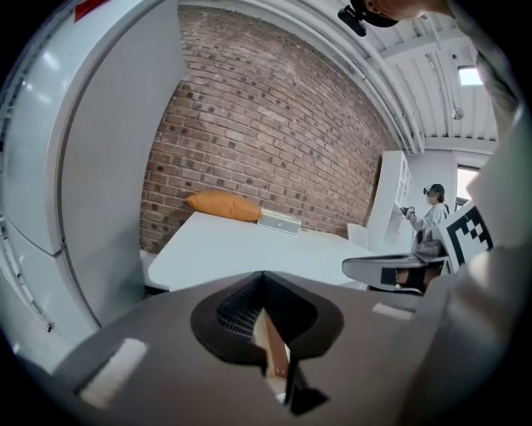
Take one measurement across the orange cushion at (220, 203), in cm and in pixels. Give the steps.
Real size ≈ 35.8 cm
Opposite edges: (189, 196), (261, 212)
Size in the image = √((261 − 189)² + (212 − 196)²) = 74 px
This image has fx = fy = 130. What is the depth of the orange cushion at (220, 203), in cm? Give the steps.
Depth = focal length × real size / size in the image = 130 × 35.8 / 74 = 62.9 cm
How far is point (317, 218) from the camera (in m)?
1.07
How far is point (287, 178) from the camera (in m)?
0.88
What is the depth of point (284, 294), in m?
0.08
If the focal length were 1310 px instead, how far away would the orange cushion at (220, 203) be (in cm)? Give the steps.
Depth = focal length × real size / size in the image = 1310 × 35.8 / 74 = 633.8 cm
